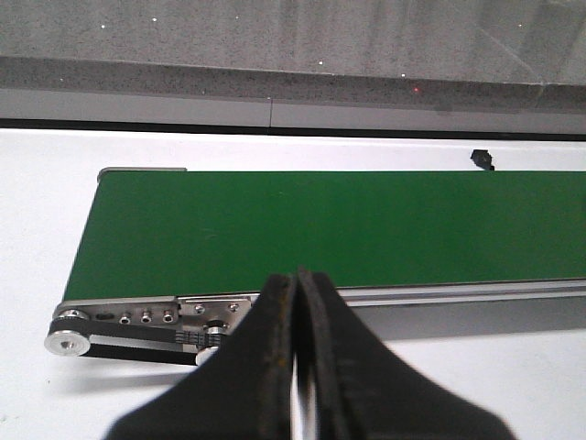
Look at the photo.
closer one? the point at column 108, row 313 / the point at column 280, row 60 The point at column 108, row 313.
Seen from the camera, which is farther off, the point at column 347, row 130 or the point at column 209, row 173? The point at column 347, row 130.
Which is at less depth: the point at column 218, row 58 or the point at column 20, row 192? The point at column 20, row 192.
